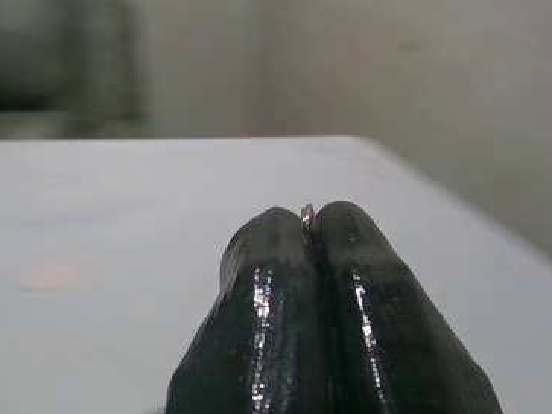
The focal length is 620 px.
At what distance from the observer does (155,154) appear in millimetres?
827

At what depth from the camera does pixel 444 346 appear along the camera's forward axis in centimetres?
6.7

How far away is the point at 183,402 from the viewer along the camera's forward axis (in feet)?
0.205

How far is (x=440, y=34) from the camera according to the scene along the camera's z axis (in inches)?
35.54

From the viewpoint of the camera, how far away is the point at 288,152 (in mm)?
824

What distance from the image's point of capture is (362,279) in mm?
72

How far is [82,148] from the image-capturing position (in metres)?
0.842

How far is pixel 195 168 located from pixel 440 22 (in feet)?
1.364

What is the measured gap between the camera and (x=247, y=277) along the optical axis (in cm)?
7.3

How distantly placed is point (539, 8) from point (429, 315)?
82.0cm

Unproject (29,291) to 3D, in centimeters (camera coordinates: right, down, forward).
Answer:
(-17.7, 6.1, 44.0)

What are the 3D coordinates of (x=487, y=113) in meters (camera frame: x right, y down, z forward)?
(0.279, -0.124, 0.834)

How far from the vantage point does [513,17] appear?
2.629 ft

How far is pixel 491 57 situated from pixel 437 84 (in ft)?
0.350

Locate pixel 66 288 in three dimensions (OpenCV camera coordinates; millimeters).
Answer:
(-152, 59, 444)

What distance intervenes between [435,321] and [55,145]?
850 mm
